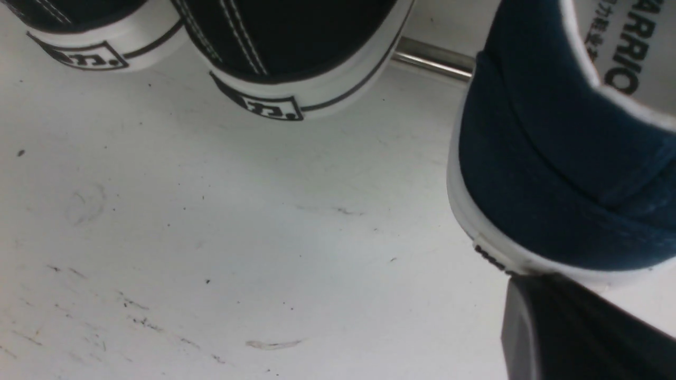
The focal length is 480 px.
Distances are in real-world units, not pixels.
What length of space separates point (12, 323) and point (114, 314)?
54 mm

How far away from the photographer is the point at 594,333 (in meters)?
0.08

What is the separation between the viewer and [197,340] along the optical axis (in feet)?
0.73

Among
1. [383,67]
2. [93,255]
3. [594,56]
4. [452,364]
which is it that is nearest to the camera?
[594,56]

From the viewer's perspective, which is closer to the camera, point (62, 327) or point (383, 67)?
point (383, 67)

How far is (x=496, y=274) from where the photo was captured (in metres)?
0.22

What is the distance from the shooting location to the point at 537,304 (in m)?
0.09

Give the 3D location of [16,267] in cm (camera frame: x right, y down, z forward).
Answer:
(-16.5, 3.7, 24.5)

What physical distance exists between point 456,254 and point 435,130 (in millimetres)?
64

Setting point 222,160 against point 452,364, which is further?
point 222,160

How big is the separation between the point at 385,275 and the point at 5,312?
0.19m

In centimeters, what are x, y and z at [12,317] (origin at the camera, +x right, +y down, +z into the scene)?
(-16.2, 6.1, 23.7)

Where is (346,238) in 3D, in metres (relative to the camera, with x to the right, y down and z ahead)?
(0.004, 0.021, 0.230)

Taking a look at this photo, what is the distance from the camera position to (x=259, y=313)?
0.735 feet

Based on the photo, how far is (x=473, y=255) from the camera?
0.22 meters

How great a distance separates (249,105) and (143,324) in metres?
0.13

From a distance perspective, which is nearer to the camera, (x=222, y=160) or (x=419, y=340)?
(x=419, y=340)

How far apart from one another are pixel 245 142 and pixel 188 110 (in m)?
0.04

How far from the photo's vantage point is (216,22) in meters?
0.12

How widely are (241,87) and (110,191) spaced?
0.14 m

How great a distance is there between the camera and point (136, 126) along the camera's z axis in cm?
26.2

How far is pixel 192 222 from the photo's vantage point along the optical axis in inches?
9.51

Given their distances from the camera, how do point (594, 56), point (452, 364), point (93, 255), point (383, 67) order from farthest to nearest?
1. point (93, 255)
2. point (452, 364)
3. point (383, 67)
4. point (594, 56)
